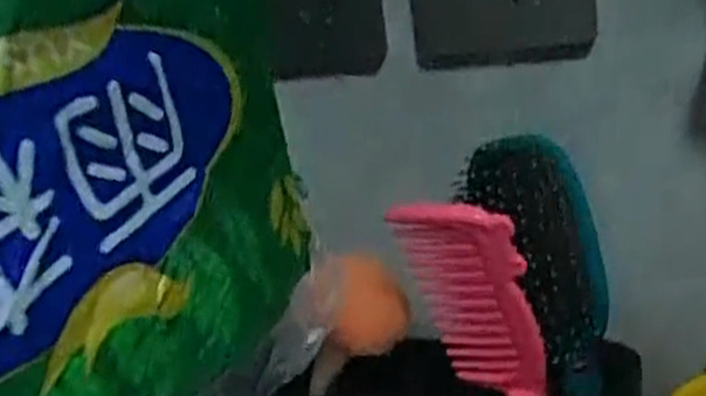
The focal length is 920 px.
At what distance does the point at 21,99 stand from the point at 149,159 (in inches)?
2.25

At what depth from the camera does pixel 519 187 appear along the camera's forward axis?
440 mm

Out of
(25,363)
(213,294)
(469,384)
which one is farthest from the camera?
(469,384)

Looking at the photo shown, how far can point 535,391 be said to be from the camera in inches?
17.43

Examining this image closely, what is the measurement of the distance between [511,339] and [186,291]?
0.555 ft

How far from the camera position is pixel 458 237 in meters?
0.390

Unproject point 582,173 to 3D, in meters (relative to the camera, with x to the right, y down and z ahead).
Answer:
(0.109, -0.012, 0.433)

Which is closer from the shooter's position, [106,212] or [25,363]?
[25,363]

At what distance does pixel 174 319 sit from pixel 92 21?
0.341 ft

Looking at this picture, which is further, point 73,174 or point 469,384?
point 469,384

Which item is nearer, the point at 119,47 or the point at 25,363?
the point at 25,363

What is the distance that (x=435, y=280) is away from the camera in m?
0.418

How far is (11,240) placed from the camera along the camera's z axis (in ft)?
0.878

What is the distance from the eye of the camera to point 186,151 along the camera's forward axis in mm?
342

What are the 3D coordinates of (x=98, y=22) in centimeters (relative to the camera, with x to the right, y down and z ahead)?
(-8.2, -5.7, 30.2)

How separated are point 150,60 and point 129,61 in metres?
0.011

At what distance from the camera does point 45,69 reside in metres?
0.283

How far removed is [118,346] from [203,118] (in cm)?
9.0

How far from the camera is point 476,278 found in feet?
1.340

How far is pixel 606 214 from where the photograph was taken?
0.447 m

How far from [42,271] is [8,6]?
0.078 meters

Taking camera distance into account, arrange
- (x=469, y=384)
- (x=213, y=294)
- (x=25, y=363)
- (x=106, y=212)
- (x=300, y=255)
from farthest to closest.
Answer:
1. (x=469, y=384)
2. (x=300, y=255)
3. (x=213, y=294)
4. (x=106, y=212)
5. (x=25, y=363)

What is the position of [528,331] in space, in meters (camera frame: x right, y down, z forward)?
(0.081, 0.062, 0.422)
